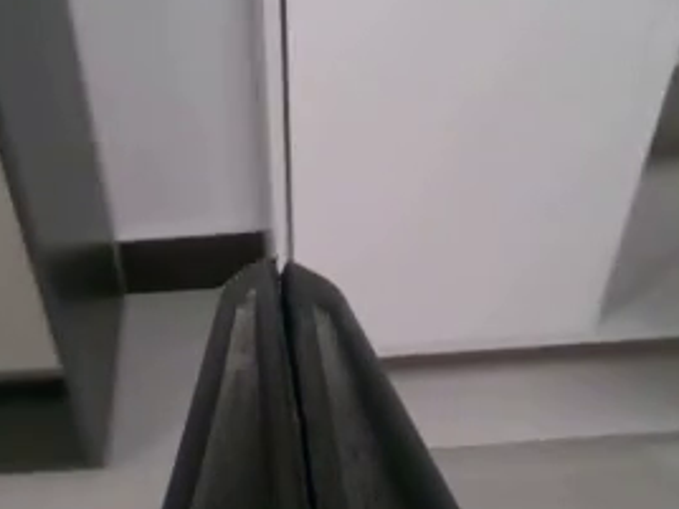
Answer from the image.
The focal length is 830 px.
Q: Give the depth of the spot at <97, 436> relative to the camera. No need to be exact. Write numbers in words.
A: Seven hundred eleven millimetres.
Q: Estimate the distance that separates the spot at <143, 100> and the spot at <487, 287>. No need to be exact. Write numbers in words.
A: Three hundred eighty-one millimetres.
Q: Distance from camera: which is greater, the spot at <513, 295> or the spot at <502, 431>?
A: The spot at <502, 431>.
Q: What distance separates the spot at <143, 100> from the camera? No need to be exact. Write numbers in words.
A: Eight hundred one millimetres.
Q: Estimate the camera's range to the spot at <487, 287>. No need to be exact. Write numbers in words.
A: Six hundred forty-six millimetres.
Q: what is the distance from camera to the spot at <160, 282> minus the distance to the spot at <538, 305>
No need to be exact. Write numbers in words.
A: Two hundred sixty-two millimetres.
